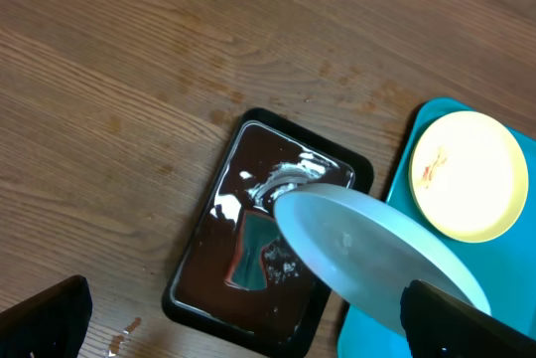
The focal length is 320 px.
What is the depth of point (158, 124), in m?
0.41
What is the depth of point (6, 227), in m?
0.38
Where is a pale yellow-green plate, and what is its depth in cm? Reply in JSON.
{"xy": [468, 165], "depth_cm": 47.4}
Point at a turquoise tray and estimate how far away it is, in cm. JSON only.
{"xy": [514, 263], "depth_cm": 47.8}
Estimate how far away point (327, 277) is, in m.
0.32
